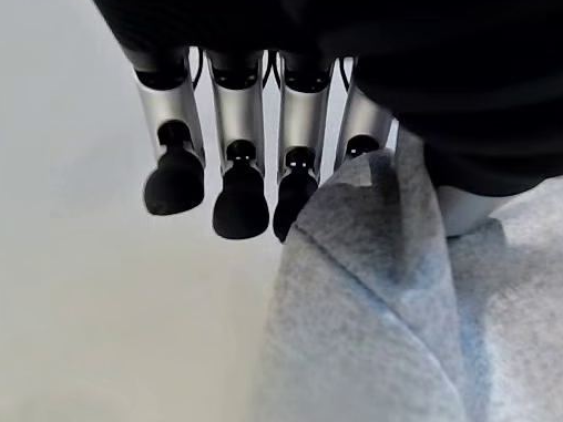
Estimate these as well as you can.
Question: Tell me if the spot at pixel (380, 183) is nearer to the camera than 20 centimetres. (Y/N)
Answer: Y

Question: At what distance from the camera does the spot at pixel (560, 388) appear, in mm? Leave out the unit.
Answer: 98

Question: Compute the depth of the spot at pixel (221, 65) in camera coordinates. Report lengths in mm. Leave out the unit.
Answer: 111

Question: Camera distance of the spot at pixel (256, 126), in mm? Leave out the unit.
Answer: 134

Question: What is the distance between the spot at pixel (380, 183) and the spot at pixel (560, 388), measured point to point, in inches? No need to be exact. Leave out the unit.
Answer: 3

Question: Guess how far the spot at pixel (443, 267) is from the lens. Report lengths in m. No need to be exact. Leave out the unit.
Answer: 0.08

